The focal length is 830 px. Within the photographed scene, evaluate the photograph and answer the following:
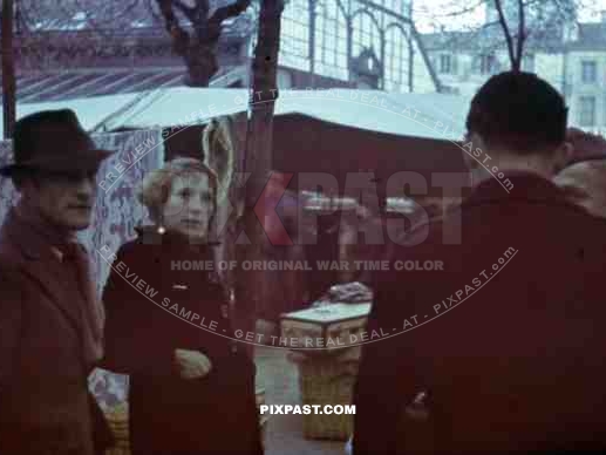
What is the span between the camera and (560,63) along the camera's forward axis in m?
4.67

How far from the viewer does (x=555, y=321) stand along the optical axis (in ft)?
5.61

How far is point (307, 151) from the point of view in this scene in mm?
3104

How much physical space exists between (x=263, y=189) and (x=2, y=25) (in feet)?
4.04

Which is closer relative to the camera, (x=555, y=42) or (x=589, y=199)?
(x=589, y=199)

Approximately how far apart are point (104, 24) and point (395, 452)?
14.1ft

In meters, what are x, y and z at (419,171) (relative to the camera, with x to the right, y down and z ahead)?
(0.39, -0.19, 2.78)

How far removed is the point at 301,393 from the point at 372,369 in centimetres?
128

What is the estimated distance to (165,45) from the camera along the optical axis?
208 inches

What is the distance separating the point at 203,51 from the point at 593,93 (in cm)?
241

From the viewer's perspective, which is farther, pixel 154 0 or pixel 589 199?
pixel 154 0

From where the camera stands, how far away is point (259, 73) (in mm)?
2679

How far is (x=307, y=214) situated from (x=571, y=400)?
1.36m

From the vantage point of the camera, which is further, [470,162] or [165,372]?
[165,372]

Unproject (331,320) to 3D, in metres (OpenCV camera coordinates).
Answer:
(0.09, 0.30, 2.72)

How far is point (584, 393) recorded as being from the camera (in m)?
1.74

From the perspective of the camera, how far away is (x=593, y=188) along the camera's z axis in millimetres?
2300

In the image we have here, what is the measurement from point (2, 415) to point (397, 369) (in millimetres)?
945

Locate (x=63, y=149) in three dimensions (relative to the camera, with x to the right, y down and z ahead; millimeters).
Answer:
(-645, -210, 2244)

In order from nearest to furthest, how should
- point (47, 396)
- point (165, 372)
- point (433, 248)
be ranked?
point (433, 248), point (47, 396), point (165, 372)

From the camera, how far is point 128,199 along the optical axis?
8.62 feet

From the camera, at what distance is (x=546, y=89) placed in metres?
1.86

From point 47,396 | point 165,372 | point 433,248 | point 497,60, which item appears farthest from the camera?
point 497,60
